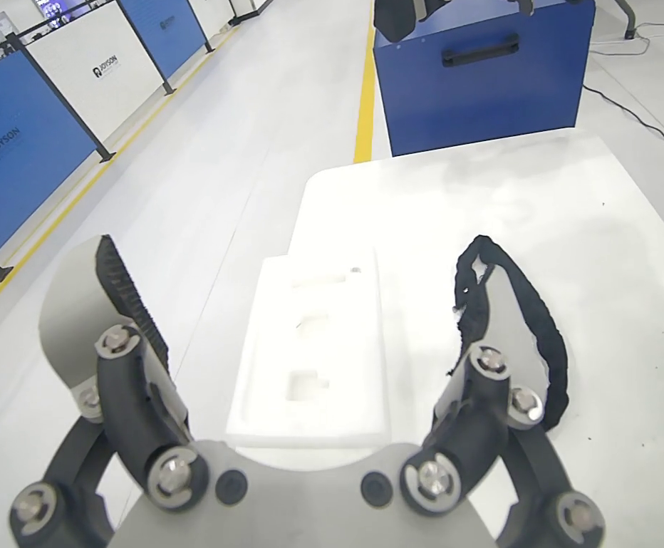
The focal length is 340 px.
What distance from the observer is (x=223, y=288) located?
5.158 ft

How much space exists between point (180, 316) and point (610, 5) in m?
3.545

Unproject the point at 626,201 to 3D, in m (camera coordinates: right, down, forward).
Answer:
(0.465, -0.114, 0.540)

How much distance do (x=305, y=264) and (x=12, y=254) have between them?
3194mm

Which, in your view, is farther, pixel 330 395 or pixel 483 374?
pixel 330 395

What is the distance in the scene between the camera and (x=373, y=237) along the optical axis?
2.098 feet

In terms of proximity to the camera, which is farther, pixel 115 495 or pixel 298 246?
pixel 115 495

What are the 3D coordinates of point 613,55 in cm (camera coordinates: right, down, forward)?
(164.0, -125.4, 187.6)

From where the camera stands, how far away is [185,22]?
402.0 centimetres

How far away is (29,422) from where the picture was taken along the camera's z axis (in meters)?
1.388

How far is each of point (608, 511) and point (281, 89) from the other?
3223mm

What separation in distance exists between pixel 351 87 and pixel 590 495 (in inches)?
105.80

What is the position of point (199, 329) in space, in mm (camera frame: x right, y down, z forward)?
(-577, 243, 1461)

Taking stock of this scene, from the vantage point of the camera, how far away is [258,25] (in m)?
4.640

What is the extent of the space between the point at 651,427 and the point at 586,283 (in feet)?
0.619

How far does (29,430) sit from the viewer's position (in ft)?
4.464

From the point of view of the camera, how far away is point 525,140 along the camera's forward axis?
0.693m

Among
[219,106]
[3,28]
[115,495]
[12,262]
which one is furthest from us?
[3,28]

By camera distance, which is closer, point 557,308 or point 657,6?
point 557,308

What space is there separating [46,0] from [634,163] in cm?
738.7

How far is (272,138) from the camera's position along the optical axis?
2.338 metres

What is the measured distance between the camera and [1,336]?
72.78 inches

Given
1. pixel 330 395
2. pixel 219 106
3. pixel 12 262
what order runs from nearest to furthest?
pixel 330 395 → pixel 12 262 → pixel 219 106
